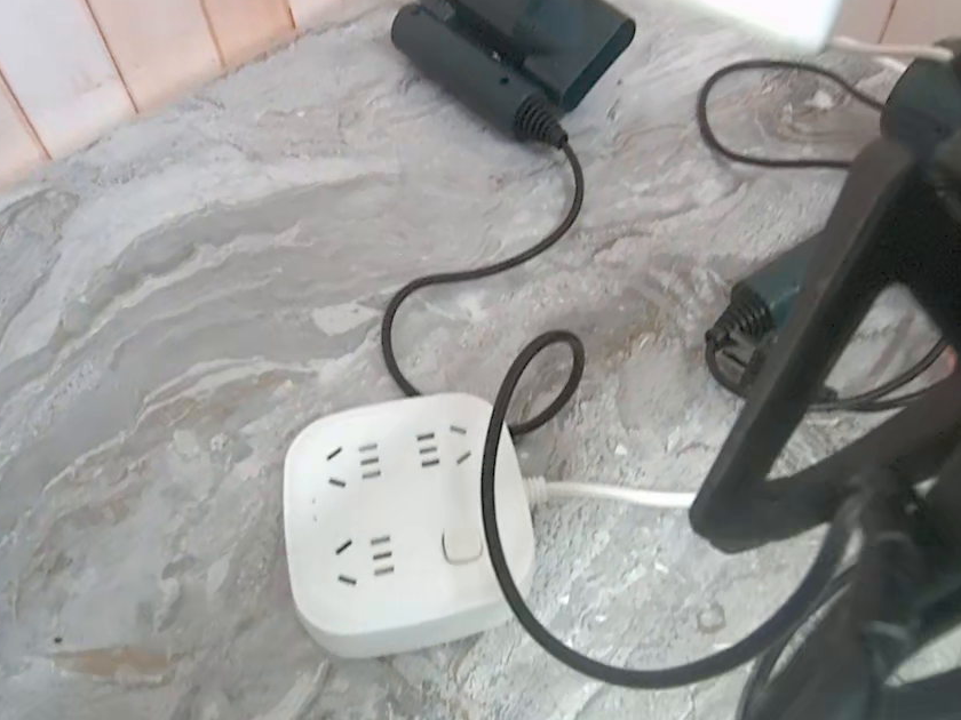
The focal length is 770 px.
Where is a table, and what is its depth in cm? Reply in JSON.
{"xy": [5, 368], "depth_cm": 37.3}
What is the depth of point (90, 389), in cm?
36.9
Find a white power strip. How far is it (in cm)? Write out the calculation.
Position in the image: (375, 583)
Endpoints: (381, 402), (403, 652)
Apparent size = sqrt((403 - 381)**2 + (652 - 402)**2) = 251 px
True size ~ 9.9 cm
Depth = focal length * true size / apparent size = 770 * 9.9 / 251 = 30.4 cm
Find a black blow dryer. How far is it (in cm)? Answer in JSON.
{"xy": [515, 15], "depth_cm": 47.5}
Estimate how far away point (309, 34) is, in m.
0.535
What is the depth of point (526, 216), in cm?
44.6
